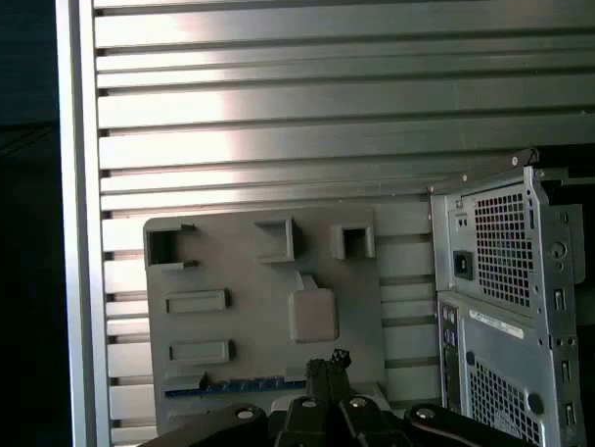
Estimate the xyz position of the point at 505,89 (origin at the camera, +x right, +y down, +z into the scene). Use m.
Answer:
(0.206, -0.133, 0.380)

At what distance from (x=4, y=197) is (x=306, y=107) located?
1.242 m

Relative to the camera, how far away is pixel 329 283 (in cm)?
36.7

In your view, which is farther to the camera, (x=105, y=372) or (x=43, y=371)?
(x=43, y=371)

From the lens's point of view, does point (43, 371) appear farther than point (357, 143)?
Yes

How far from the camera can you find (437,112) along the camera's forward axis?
379 mm

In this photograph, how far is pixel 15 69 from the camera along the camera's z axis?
123.9cm

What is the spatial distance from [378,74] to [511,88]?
13.4 cm

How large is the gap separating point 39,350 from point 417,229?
1.275 m

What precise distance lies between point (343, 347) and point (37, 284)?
1.188 meters

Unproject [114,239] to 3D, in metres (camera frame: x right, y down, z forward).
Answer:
(-0.175, 0.016, 0.373)

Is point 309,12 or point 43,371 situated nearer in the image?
point 309,12

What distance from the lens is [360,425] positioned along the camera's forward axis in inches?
3.80

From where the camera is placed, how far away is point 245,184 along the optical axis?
37.5 centimetres

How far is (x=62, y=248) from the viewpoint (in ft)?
3.931

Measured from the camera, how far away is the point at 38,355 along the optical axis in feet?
3.879

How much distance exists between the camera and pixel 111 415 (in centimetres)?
36.6

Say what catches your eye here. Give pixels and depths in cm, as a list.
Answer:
- grey holder plate (264, 279): 36.5 cm
